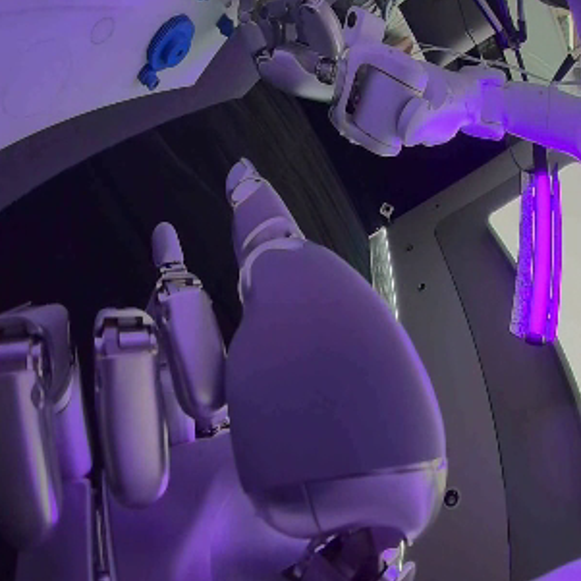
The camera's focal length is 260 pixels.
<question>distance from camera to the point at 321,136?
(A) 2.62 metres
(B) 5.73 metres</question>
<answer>A</answer>
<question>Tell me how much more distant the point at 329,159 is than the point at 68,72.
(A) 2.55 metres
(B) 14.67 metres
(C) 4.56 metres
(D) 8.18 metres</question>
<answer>A</answer>
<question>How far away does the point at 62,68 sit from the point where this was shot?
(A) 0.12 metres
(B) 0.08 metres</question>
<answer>A</answer>
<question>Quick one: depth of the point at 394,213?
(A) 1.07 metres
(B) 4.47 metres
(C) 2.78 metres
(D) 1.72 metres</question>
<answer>C</answer>
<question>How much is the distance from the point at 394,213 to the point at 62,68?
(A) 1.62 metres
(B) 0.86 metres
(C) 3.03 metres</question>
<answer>C</answer>
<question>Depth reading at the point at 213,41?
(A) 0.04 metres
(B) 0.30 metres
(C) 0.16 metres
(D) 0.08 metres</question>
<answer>B</answer>
